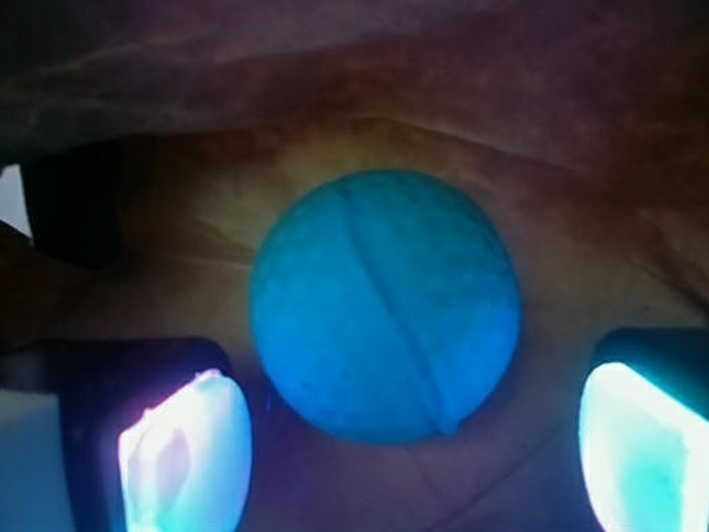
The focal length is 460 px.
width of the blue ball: 4cm
